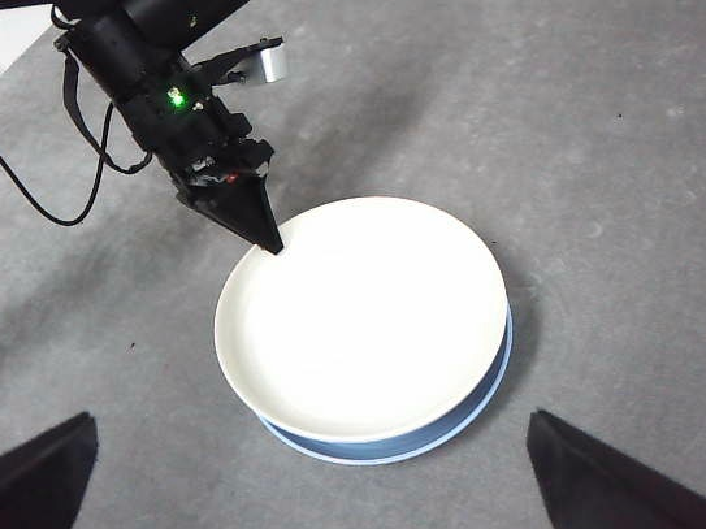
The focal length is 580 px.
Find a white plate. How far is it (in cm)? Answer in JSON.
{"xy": [355, 335], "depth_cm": 42.2}
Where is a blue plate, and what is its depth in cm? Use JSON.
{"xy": [412, 443], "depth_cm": 37.1}
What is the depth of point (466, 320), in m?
0.390
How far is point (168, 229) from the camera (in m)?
0.566
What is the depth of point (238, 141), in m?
0.402
